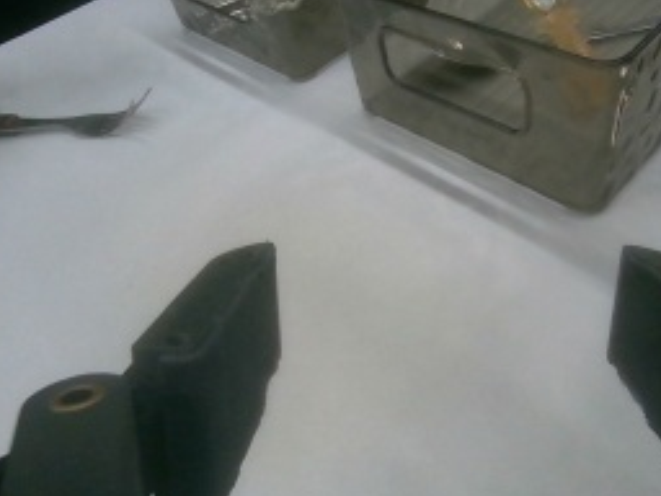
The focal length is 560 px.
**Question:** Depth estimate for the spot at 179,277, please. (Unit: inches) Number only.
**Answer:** 10.6

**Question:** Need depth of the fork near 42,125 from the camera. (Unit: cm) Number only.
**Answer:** 38.9

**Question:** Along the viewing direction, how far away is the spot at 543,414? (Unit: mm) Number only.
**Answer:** 185

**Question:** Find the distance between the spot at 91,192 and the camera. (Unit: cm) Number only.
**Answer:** 32.9

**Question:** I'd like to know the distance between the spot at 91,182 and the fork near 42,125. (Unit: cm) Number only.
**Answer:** 8.6

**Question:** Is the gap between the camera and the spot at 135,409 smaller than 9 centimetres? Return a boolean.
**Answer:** true

